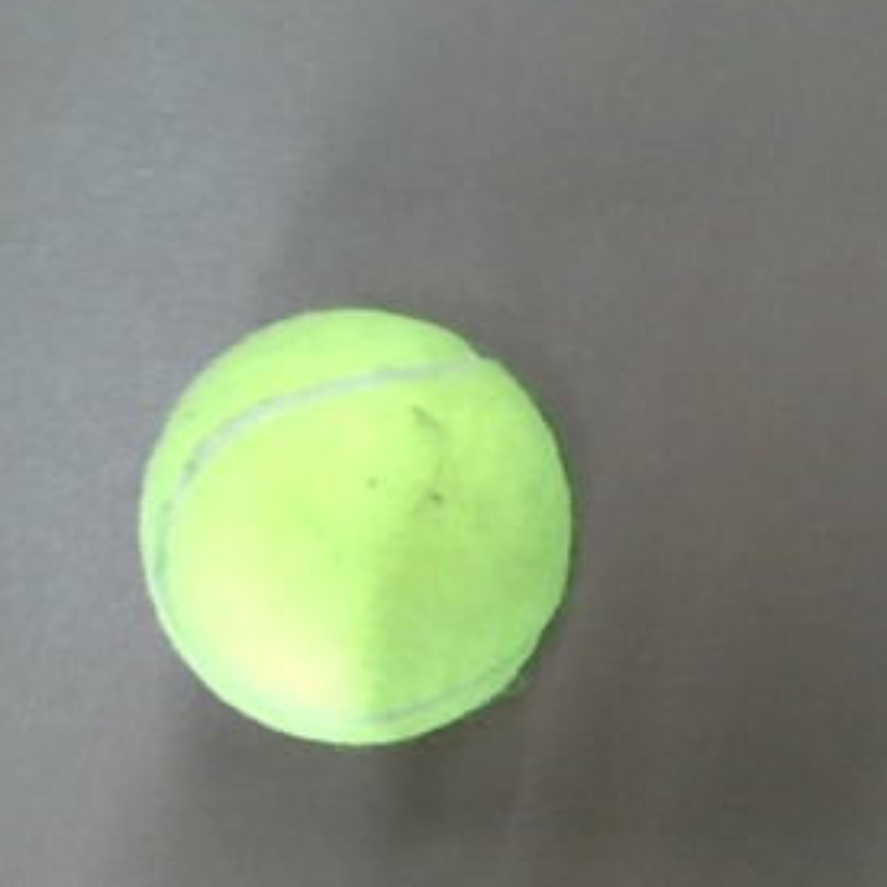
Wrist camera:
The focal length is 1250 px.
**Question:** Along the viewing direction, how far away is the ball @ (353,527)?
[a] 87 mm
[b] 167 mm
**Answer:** [b]

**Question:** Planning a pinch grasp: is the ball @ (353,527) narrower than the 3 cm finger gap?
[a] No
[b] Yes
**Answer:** [a]

